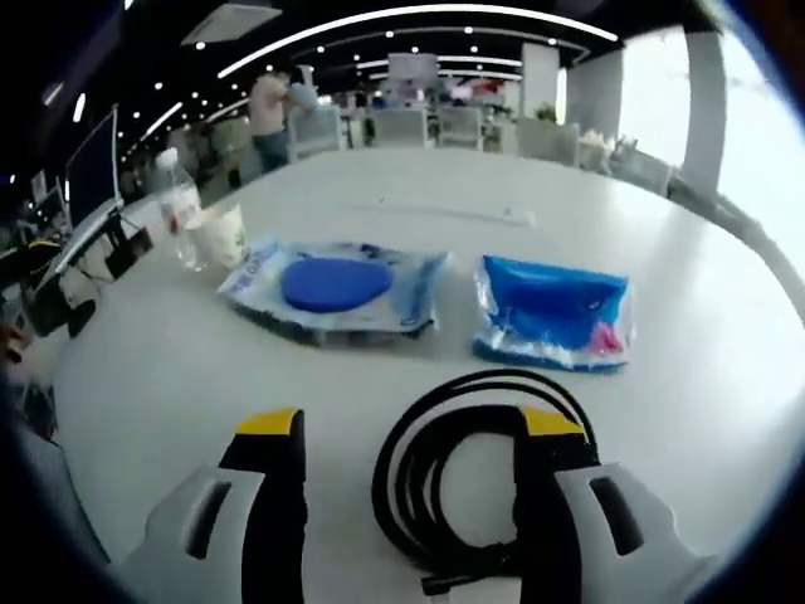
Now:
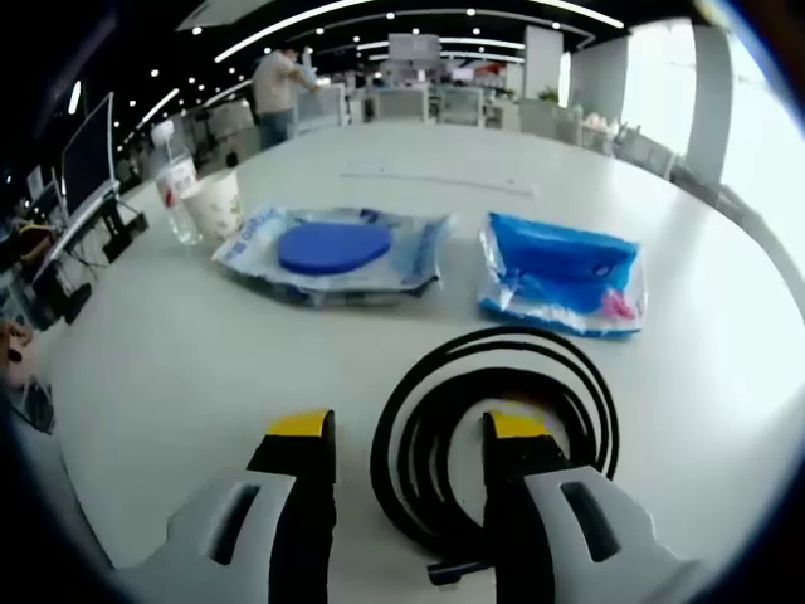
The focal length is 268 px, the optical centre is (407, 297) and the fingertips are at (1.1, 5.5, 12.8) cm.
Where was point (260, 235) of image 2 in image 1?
[266, 270]
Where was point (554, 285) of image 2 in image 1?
[544, 322]
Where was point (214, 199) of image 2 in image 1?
[219, 232]
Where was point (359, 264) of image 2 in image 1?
[360, 303]
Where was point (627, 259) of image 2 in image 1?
[617, 293]
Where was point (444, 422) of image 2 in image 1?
[438, 454]
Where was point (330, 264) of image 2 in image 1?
[333, 303]
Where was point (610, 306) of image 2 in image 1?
[600, 340]
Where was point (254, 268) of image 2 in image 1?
[260, 304]
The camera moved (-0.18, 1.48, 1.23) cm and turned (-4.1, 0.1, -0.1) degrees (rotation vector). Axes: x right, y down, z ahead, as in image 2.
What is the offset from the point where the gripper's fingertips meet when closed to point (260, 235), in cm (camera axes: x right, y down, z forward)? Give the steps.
Same point in image 1: (266, 270)
Lens distortion: too large to triangulate
Depth by eye ≈ 23.3 cm
Right of the camera ≈ -14.6 cm
Down from the camera ≈ -6.1 cm
From the fingertips = (right, down, depth) - fingertips = (-14.6, -6.1, 23.3) - (1.1, 5.5, 12.8) = (-15.7, -11.6, 10.5) cm
Would the fingertips close on that exact spot? no
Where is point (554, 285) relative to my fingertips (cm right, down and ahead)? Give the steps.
Same point in image 1: (544, 322)
Lens distortion: too large to triangulate
Depth by eye ≈ 17.2 cm
Right of the camera ≈ 10.5 cm
Down from the camera ≈ -0.9 cm
From the fingertips = (right, down, depth) - fingertips = (10.5, -0.9, 17.2) - (1.1, 5.5, 12.8) = (9.4, -6.4, 4.4) cm
Would the fingertips close on that exact spot? no
